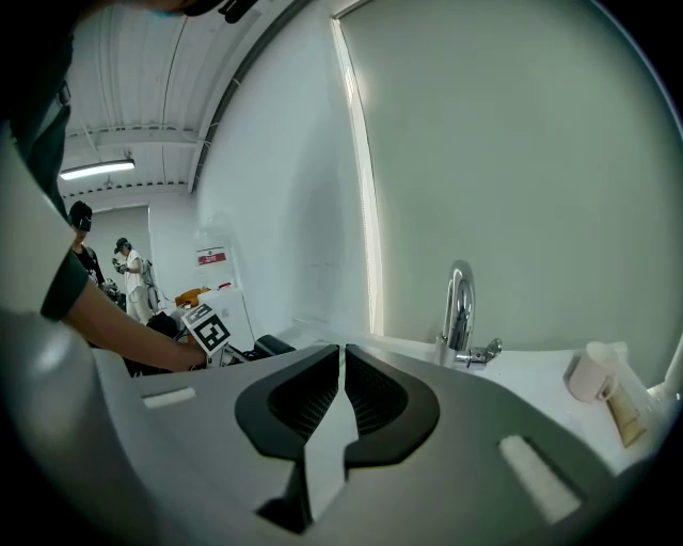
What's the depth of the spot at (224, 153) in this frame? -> About 0.983 meters
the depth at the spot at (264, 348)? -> About 0.356 meters
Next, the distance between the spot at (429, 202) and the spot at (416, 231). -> About 0.091 meters
